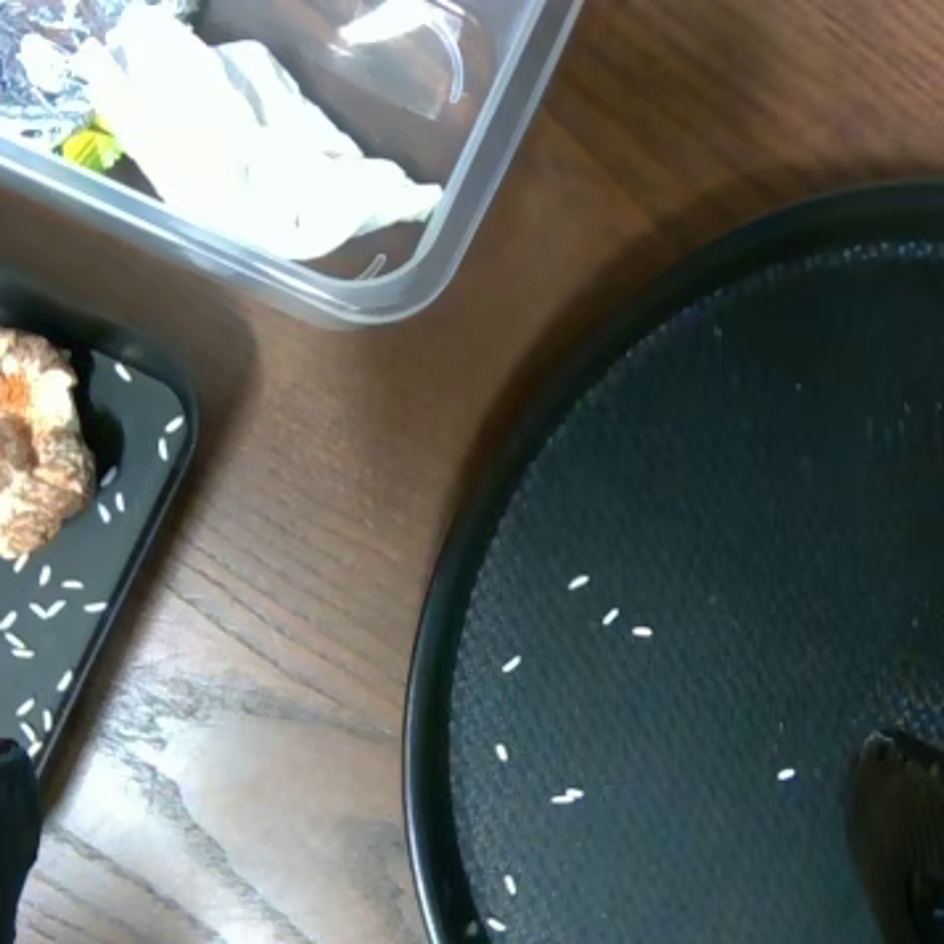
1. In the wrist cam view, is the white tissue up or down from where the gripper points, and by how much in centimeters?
up by 4
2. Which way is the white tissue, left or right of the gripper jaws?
left
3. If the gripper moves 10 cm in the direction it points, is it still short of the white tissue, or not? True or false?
True.
